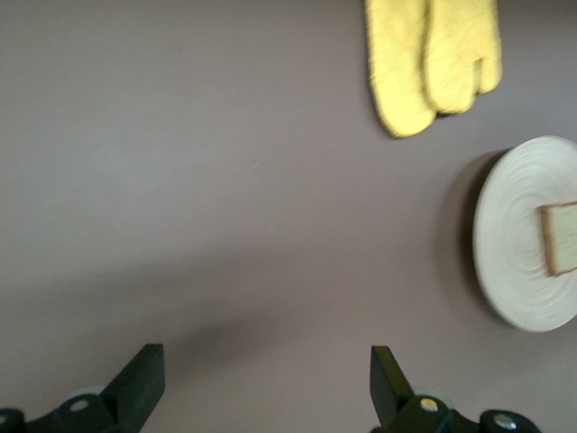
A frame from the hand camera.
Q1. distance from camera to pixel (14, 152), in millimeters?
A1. About 309 millimeters.

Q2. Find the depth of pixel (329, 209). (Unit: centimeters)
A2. About 42.9 centimeters.

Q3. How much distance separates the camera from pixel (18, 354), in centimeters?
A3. About 31.3 centimeters.

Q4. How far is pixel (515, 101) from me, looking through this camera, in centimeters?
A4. About 54.7 centimeters.

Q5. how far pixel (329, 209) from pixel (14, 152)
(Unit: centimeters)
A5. About 32.1 centimeters.

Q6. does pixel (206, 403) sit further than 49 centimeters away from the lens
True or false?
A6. False.

